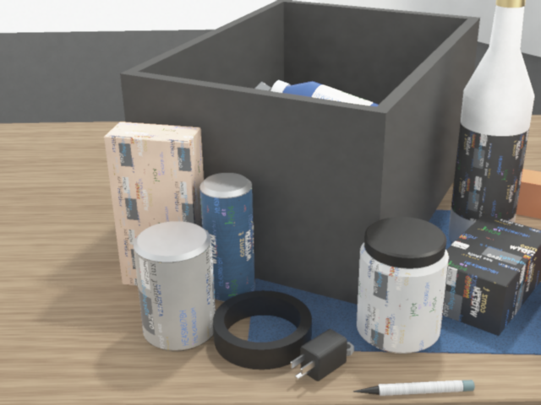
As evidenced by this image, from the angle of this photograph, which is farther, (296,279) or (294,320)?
(296,279)

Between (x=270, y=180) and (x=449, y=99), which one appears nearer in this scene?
(x=270, y=180)

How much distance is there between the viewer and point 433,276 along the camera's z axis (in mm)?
686

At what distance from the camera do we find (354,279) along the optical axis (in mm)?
788

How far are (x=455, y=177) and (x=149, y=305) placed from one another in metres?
0.397

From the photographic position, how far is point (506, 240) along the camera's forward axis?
2.619 ft

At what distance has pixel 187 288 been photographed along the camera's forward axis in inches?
27.64

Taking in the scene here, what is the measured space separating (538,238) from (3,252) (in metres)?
0.620

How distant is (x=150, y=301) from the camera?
2.340ft

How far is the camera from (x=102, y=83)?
4212 millimetres

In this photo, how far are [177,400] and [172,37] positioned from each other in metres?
4.625

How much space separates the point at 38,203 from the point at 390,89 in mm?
526

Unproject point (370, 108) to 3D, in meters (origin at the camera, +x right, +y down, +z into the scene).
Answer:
(0.094, -0.088, 0.704)

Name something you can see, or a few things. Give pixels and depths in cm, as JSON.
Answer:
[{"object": "charger", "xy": [322, 355], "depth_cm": 68.2}]

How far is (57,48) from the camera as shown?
4.875m

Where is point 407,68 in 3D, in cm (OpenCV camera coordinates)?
(19.5, -19.2, 107.2)

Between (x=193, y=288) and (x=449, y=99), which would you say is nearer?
(x=193, y=288)

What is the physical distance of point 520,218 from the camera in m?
0.969
